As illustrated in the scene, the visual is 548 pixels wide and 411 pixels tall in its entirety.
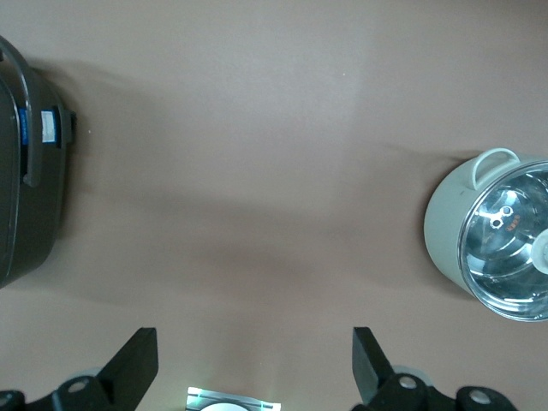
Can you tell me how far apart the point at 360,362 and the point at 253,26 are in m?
0.539

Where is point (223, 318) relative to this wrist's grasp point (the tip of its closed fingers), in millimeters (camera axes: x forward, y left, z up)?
(478, 92, -149)

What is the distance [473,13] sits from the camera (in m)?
0.534

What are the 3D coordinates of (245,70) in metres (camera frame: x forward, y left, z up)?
(0.547, 0.052, 0.229)

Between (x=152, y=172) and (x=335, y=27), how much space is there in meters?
0.391

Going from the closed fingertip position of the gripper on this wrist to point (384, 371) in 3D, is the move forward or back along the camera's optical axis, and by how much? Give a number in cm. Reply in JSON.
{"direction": "back", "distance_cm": 5.0}

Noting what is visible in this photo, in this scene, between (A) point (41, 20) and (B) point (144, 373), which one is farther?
(A) point (41, 20)

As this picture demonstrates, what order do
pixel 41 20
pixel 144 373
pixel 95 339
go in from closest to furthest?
pixel 144 373, pixel 41 20, pixel 95 339

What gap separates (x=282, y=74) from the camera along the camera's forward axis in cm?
54.9

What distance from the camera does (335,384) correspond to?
26.73 inches

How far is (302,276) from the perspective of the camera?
627 mm

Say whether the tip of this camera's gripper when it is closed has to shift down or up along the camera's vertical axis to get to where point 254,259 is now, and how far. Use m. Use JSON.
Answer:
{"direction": "down", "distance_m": 0.032}

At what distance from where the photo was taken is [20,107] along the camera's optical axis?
428mm

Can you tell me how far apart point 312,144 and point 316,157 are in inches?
0.90

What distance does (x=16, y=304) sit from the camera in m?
0.631

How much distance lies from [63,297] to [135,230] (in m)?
0.200

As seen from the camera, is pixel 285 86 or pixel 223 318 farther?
pixel 223 318

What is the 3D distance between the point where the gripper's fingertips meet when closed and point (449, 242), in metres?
0.437

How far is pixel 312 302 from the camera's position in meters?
0.638

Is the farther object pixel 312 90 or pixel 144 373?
pixel 312 90

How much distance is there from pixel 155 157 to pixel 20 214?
8.28 inches

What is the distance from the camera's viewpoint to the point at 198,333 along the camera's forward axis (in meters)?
0.649

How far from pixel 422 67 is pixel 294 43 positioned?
217mm

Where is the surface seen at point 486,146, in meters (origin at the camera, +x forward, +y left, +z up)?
(0.580, -0.370, 0.110)

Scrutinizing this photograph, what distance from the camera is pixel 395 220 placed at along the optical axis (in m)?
0.606

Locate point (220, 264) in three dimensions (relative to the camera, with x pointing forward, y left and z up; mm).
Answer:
(619, 105, -102)

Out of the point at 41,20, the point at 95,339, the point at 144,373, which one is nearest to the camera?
the point at 144,373
